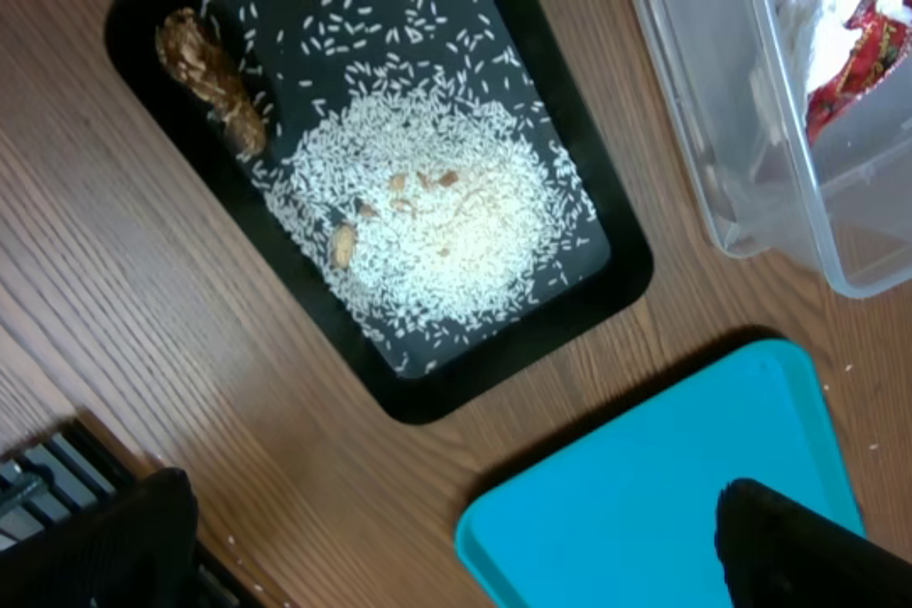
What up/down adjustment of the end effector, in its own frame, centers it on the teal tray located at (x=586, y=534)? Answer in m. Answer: down by 0.296
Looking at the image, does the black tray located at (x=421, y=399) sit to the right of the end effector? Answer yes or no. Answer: No
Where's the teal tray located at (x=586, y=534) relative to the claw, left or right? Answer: right
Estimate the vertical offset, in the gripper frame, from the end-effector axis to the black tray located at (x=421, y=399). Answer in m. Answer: down by 0.144
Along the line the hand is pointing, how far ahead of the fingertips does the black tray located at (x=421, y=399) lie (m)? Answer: 0.229
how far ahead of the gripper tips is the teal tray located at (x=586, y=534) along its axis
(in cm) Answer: 25.2
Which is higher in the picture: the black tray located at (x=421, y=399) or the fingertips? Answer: The black tray located at (x=421, y=399)
